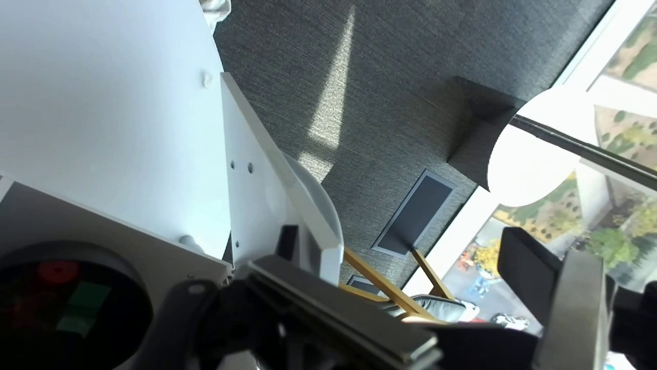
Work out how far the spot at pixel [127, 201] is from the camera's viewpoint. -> About 47cm.
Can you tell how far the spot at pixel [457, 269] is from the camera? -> Estimated at 203cm.
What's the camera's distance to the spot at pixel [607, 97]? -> The spot at pixel [607, 97] sits about 170cm away.
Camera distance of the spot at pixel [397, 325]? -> 8cm, roughly.
